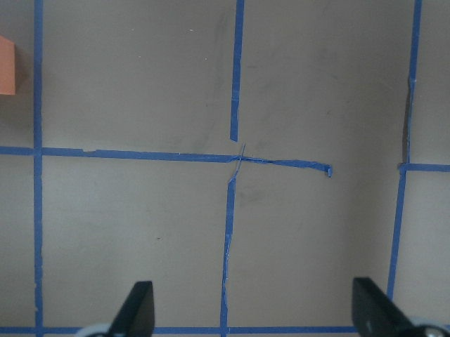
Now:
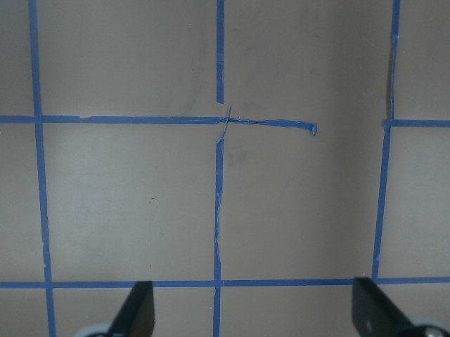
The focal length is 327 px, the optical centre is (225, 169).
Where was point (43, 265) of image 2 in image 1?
[35, 309]
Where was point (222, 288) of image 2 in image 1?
[228, 334]
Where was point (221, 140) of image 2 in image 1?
[233, 179]
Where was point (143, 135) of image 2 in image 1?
[151, 171]
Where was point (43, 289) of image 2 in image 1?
[33, 334]
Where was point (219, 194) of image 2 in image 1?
[228, 235]
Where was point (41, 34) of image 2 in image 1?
[47, 61]
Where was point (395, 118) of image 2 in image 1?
[411, 162]
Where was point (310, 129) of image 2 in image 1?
[325, 171]
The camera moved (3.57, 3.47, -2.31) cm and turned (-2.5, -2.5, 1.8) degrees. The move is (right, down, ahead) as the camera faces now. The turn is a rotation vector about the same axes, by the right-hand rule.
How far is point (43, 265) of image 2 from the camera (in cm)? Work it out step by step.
Match in image 1: (35, 309)
Lens distortion: small
Without the rotation = (35, 309) rotated by (2.5, 2.5, -1.8) degrees = (61, 295)
Parallax in y = 295 - 265 = 30 px
Pixels from centre = 295 - 169 = 126 px
Depth = (focal length * move down - pixels from centre * move ahead) / parallax = (327 * 3.47 - 126 * (-2.31)) / 30 = (1134.69 - (-291.06)) / 30 = 1425.75 / 30 = 47.5 cm
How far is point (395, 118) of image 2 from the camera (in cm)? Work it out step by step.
Match in image 1: (411, 162)
Lens distortion: small
Without the rotation = (411, 162) rotated by (2.5, 2.5, -1.8) degrees = (430, 141)
Parallax in x = 430 - 395 = 35 px
Pixels from centre = 430 - 225 = 205 px
Depth = (focal length * move right - pixels from centre * move ahead) / parallax = (327 * 3.57 - 205 * (-2.31)) / 35 = (1167.39 - (-473.55)) / 35 = 1640.94 / 35 = 46.9 cm
